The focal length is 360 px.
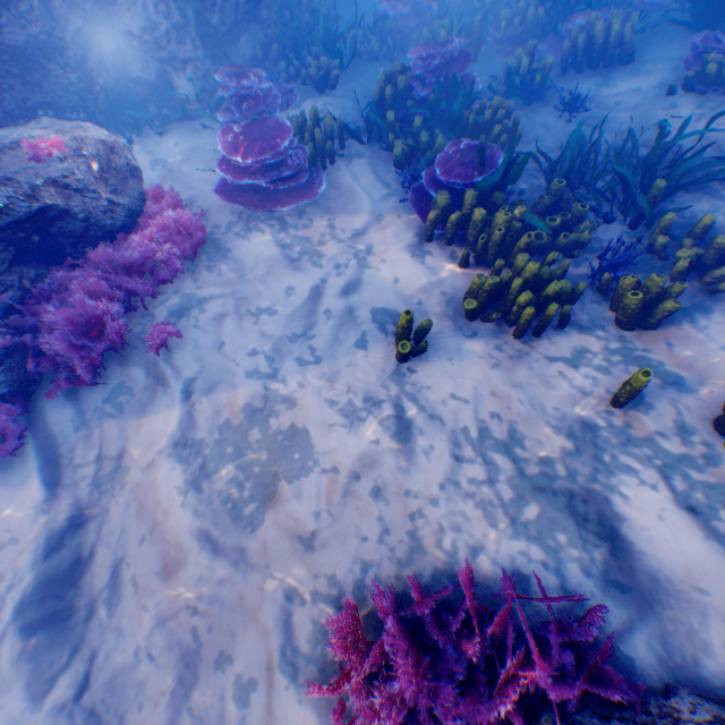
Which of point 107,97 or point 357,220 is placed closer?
point 357,220

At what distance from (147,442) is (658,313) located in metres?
5.62

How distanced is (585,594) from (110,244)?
6396 mm

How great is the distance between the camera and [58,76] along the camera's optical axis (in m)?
5.71

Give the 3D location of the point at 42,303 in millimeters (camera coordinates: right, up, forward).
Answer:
(-3862, 718, 4375)

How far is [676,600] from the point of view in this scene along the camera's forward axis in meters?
2.70

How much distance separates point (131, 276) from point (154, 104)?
446 centimetres

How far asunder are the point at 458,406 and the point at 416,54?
583 cm

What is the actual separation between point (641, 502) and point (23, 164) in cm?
701

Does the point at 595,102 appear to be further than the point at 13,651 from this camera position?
Yes

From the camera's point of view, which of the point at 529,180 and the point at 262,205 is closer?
the point at 262,205

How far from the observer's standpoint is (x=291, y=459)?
11.8ft

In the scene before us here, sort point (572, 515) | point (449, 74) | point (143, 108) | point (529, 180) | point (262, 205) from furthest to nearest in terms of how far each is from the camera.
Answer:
1. point (143, 108)
2. point (449, 74)
3. point (529, 180)
4. point (262, 205)
5. point (572, 515)

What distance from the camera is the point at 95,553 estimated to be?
3.54 meters

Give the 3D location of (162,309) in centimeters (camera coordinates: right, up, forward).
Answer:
(-258, 68, 467)

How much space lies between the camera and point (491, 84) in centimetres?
720

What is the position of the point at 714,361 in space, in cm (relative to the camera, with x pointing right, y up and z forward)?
(361, 1, 372)

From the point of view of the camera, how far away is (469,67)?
7.65m

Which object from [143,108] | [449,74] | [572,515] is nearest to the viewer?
[572,515]

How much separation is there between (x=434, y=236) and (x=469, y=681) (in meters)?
4.77

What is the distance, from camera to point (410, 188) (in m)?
5.41

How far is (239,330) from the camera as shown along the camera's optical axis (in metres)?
4.43

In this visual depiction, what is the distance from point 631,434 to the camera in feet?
11.3
